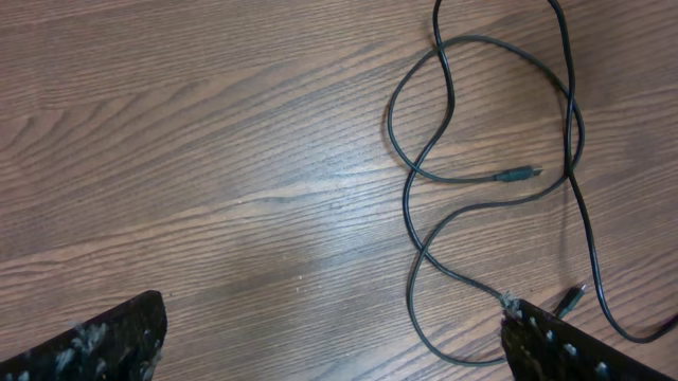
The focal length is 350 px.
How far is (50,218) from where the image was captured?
0.977ft

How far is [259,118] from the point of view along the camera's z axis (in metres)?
0.327

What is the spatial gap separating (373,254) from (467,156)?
13.6 centimetres

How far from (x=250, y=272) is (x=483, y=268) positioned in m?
0.218

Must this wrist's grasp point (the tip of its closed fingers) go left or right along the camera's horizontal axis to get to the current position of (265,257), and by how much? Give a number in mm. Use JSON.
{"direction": "left", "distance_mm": 66}

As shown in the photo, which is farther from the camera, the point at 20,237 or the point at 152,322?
the point at 20,237

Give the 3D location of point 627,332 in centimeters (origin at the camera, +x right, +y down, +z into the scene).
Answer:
(28.0, 13.8, 33.2)

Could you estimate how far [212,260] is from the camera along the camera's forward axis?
30.6 cm

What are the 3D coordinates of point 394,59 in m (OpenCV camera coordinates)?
(0.055, -0.133, 0.348)

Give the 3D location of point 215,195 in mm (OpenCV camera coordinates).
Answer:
(-114, 4, 314)

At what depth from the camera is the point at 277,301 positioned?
1.004ft

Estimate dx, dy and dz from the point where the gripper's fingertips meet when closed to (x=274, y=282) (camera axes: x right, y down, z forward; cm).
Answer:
(-5.7, 4.8, 21.3)

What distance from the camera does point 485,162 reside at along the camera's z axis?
0.342 metres

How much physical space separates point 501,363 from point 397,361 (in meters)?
0.098

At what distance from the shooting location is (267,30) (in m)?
0.340

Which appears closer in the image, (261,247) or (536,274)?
(261,247)

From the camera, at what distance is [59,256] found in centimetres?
29.4

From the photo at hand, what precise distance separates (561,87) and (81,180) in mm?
479

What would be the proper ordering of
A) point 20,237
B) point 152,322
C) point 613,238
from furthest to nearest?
point 613,238 → point 20,237 → point 152,322

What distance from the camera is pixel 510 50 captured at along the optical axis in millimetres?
362

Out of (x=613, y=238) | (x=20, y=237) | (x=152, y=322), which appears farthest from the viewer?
(x=613, y=238)

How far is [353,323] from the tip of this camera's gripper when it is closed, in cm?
23.1

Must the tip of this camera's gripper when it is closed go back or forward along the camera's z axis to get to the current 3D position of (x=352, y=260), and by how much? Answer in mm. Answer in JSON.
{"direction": "forward", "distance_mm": 222}

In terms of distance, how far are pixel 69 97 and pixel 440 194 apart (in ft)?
1.174

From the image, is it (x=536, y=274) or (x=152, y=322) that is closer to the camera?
(x=152, y=322)

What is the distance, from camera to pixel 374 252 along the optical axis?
32.0 centimetres

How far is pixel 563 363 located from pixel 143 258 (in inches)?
12.51
